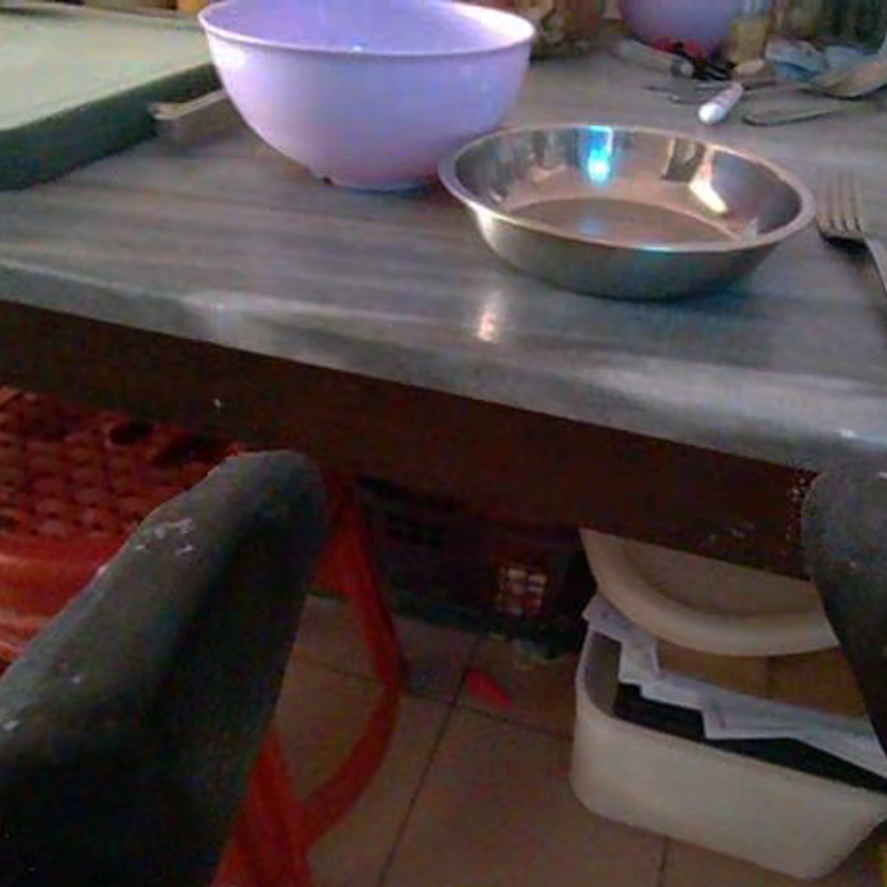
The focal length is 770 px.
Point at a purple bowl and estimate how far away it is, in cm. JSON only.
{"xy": [366, 90], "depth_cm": 29.2}
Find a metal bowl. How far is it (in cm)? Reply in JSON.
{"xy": [602, 210], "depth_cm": 32.6}
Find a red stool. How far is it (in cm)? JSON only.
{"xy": [40, 480], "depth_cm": 53.0}
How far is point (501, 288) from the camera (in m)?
0.276
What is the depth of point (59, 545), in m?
0.485
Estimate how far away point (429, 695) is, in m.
0.915
